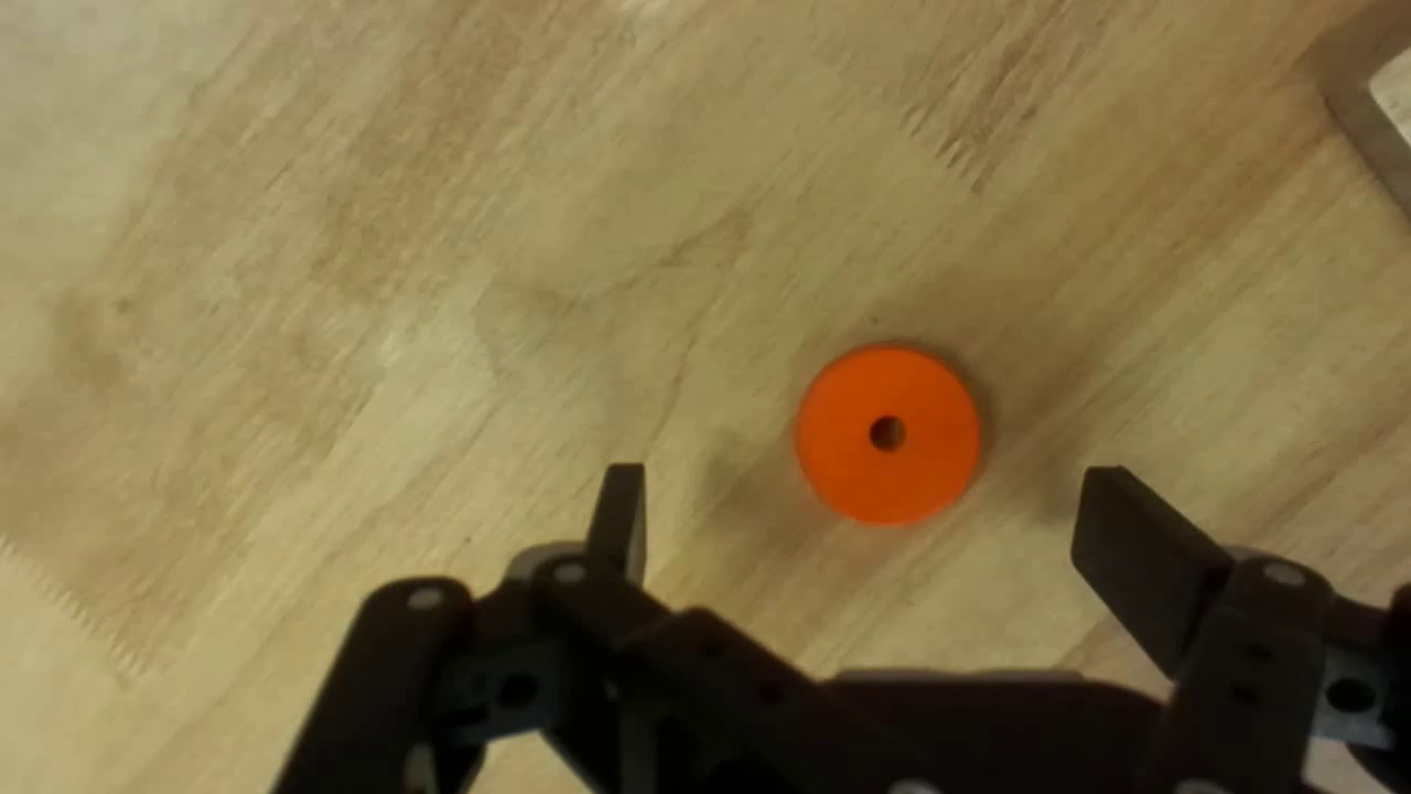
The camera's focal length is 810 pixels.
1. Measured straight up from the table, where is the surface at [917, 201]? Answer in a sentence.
Its height is 0 millimeters.
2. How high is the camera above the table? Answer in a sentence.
It's 174 millimeters up.
